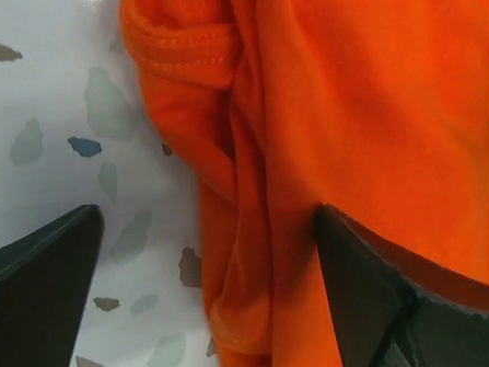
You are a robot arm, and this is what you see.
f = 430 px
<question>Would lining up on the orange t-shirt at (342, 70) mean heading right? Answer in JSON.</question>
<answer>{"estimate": true}</answer>
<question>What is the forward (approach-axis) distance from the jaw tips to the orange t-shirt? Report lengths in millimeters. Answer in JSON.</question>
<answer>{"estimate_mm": 28}</answer>
